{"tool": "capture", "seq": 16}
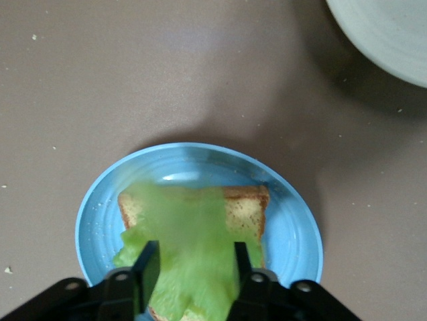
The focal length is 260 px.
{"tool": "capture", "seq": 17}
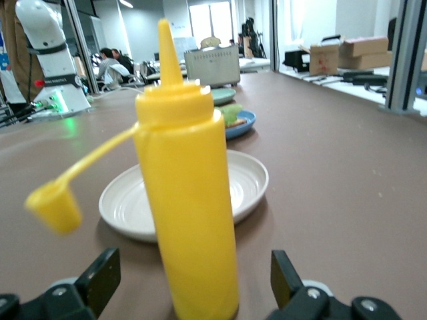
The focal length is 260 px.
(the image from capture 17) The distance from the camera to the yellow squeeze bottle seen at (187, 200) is 0.128m.
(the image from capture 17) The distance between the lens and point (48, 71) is 0.995m.
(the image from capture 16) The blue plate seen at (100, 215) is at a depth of 0.216m.
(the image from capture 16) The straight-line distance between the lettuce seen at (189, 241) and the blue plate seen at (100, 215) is 0.085m.
